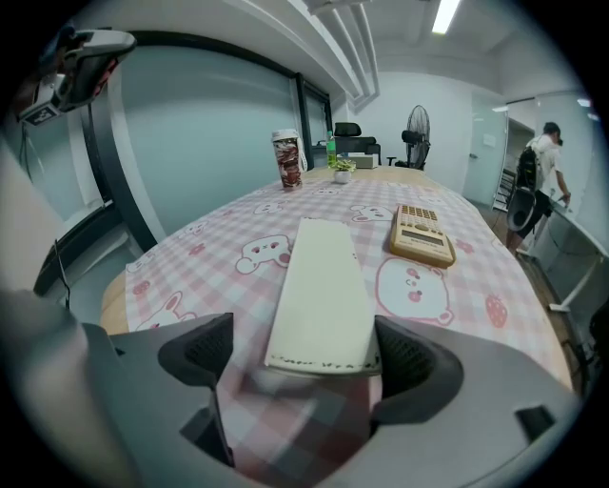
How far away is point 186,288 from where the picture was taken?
151 mm

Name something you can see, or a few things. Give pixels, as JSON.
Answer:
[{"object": "flat cream box", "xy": [324, 291]}, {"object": "pink checked tablecloth", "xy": [457, 306]}]

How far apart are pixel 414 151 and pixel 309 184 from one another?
5.743 feet

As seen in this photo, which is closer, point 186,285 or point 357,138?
point 186,285

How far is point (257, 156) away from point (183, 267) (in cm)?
108.0

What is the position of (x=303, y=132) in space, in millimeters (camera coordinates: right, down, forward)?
(-17, -1204, 1317)

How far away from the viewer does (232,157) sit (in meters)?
0.807

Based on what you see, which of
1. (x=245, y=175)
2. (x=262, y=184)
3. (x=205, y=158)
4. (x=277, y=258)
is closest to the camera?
(x=277, y=258)

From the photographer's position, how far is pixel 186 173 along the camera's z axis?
0.597 metres

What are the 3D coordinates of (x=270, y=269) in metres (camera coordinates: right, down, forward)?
(-0.040, 0.028, 0.164)

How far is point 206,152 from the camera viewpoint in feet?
2.149

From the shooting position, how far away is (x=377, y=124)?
207.0cm

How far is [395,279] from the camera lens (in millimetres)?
125

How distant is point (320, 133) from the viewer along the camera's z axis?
169.0 cm

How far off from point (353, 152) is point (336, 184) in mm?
1360

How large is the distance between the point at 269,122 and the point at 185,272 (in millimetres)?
1336

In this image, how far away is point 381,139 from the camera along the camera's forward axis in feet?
7.239

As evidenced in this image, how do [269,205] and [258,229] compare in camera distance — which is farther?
[269,205]
